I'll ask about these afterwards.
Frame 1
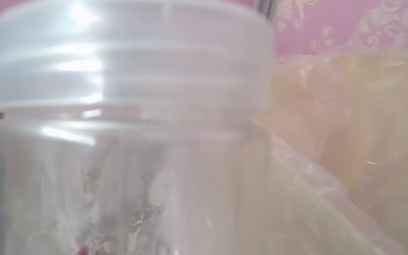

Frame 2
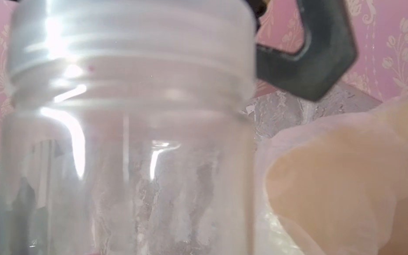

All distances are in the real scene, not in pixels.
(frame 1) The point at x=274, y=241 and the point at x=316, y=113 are 13.2 cm apart.
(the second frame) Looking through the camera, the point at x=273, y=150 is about 21.9 cm away.
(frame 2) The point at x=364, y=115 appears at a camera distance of 24.0 cm.
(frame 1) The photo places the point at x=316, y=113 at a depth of 25.6 cm.
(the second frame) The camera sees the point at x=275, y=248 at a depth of 16.2 cm.
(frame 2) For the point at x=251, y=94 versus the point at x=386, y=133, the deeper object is the point at x=386, y=133.
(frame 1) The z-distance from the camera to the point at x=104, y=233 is 5.3 cm.
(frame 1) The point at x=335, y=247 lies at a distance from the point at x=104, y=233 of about 10.5 cm.
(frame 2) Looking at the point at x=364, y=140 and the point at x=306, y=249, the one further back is the point at x=364, y=140.
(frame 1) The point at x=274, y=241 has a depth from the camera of 14.7 cm.
